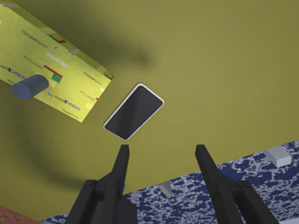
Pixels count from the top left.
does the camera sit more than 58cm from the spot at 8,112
No
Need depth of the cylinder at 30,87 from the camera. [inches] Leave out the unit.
8.0
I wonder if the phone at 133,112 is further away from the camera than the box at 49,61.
Yes
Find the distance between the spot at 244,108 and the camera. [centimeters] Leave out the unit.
31.6
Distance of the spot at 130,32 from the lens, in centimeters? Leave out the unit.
23.0
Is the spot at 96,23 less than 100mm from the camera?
No
